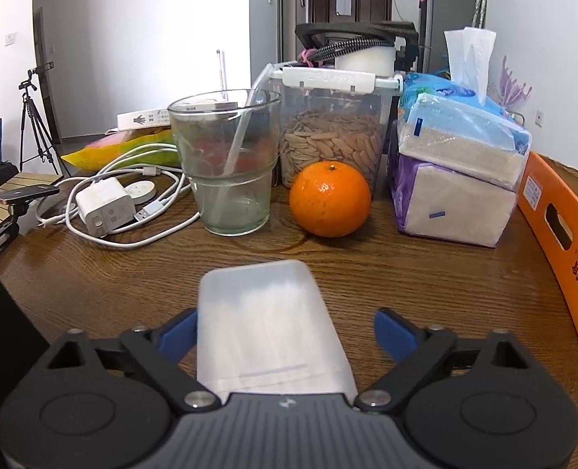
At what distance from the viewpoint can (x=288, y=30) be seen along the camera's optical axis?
9.999 feet

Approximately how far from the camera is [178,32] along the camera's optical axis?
2.027 m

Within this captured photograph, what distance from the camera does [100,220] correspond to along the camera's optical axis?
9.07 inches

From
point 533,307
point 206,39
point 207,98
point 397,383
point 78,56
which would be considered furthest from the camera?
point 78,56

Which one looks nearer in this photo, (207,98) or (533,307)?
(533,307)

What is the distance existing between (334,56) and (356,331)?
22.8 cm

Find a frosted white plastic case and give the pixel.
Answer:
[268,327]

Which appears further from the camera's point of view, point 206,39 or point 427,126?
point 206,39

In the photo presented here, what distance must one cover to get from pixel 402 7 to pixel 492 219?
446.6 cm

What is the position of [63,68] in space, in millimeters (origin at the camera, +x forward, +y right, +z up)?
(2396, -2675, 1992)

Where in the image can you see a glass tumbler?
(226,163)

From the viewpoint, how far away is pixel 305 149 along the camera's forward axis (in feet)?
0.890

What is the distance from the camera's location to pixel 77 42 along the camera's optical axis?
2182 millimetres

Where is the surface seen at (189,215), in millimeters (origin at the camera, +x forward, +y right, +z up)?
(270, -93, 18)

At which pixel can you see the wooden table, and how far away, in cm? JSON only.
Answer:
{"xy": [431, 275], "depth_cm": 20.5}

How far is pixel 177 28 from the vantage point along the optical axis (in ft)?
6.585

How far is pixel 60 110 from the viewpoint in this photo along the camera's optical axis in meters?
2.762

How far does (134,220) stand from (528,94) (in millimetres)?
2086

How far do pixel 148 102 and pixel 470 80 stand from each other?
3.007 m

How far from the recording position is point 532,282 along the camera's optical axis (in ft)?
0.627
